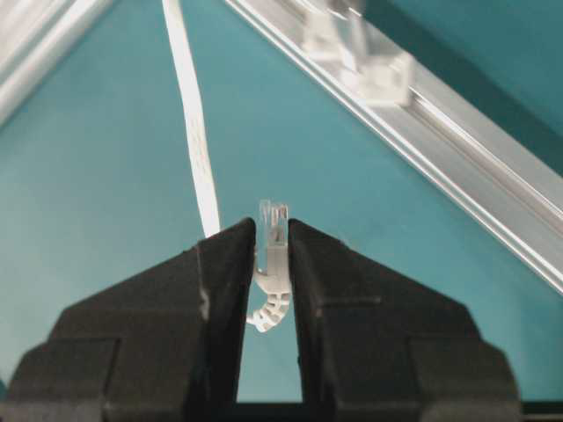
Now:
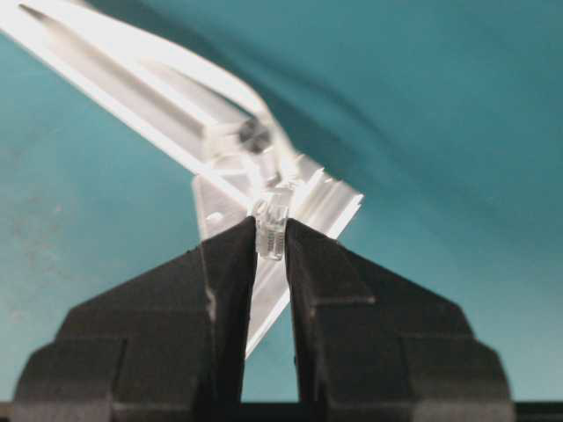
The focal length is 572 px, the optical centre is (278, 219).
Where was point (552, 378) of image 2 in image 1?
out of view
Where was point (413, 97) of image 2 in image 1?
out of view
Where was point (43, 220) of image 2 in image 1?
hidden
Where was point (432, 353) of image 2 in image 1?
on the gripper
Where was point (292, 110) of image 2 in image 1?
out of view
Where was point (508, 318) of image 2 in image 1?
out of view
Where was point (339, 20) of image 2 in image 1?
out of view
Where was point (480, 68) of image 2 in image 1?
out of view
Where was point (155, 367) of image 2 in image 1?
on the gripper
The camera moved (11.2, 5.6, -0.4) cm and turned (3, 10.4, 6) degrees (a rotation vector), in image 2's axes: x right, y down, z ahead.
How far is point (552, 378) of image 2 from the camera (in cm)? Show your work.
Match in image 1: out of view, so can't triangulate
Estimated depth ≈ 23.3 cm
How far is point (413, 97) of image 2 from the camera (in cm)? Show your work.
Match in image 1: out of view, so can't triangulate
Estimated depth ≈ 25.6 cm
